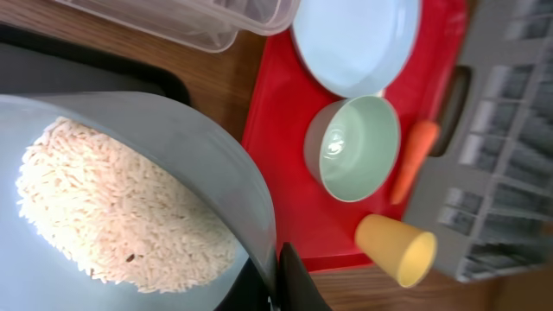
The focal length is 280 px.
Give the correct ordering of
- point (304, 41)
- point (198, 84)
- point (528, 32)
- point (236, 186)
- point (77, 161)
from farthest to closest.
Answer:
point (528, 32)
point (304, 41)
point (198, 84)
point (77, 161)
point (236, 186)

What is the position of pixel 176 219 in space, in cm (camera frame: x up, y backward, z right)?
(-2.9, -12.7, -4.6)

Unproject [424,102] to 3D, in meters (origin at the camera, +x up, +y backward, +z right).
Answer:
(0.081, -0.414, 0.219)

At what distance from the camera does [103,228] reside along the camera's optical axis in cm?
12.8

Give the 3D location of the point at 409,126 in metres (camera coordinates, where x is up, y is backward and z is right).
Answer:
(0.044, -0.411, 0.194)

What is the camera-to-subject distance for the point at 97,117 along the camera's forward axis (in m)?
0.066

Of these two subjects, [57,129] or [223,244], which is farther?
[223,244]

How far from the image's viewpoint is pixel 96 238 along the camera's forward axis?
0.422 feet

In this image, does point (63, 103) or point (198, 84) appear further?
point (198, 84)

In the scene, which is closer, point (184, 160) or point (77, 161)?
point (184, 160)

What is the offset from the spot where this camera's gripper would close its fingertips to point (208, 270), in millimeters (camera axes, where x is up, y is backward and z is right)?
(-21, -38, -32)

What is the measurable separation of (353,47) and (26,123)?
11.97 inches

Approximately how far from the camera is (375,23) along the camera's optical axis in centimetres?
32.4

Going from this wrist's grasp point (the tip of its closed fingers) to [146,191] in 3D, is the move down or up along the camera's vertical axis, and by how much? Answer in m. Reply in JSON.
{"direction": "up", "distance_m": 0.018}

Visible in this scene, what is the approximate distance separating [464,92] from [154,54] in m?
0.451

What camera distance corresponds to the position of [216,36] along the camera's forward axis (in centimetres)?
24.0

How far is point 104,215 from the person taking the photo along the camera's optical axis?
0.126 metres

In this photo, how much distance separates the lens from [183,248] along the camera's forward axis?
0.131 meters

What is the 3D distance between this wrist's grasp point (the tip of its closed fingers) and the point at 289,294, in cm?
3.5

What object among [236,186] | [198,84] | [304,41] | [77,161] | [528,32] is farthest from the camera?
[528,32]

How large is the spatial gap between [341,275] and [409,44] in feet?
1.089

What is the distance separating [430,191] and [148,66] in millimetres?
436

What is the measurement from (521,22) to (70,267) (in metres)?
0.557

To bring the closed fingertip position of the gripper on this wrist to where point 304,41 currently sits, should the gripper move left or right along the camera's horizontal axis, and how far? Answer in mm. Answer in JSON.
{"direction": "right", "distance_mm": 29}

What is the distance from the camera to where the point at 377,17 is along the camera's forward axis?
32.3cm

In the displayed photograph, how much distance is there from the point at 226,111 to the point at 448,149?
0.359 metres

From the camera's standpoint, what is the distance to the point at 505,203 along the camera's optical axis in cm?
55.9
